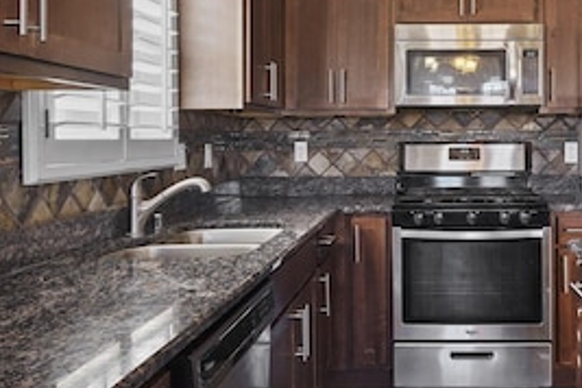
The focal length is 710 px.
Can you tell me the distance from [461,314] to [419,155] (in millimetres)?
970

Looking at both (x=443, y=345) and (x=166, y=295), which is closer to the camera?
(x=166, y=295)

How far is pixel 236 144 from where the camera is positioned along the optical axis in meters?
4.19

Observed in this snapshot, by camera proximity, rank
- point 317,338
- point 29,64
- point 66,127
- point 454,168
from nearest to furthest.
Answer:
point 29,64 < point 66,127 < point 317,338 < point 454,168

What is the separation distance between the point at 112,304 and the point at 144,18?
1.47 meters

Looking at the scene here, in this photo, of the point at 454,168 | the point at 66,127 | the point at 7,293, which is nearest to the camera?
the point at 7,293

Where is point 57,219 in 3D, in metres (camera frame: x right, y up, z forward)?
(-0.67, -0.07, 2.26)

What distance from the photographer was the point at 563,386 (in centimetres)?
347

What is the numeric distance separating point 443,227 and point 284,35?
4.49 feet

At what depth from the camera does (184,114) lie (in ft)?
10.9

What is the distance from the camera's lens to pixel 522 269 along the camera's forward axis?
341cm

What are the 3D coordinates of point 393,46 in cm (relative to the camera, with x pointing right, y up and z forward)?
(57, 81, 380)

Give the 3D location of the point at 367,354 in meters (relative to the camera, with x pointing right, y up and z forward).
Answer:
(0.40, -0.81, 3.62)

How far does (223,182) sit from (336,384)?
4.01ft

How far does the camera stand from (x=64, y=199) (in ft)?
7.57

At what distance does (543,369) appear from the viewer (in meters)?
3.42

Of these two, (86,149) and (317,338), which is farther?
(317,338)

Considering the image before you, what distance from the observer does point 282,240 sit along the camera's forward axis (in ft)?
8.02

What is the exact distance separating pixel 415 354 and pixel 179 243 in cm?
146

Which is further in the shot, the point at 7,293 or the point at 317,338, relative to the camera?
the point at 317,338

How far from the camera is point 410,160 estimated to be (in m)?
4.01

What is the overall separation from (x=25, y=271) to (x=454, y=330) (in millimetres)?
2149

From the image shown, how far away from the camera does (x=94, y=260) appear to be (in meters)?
2.19
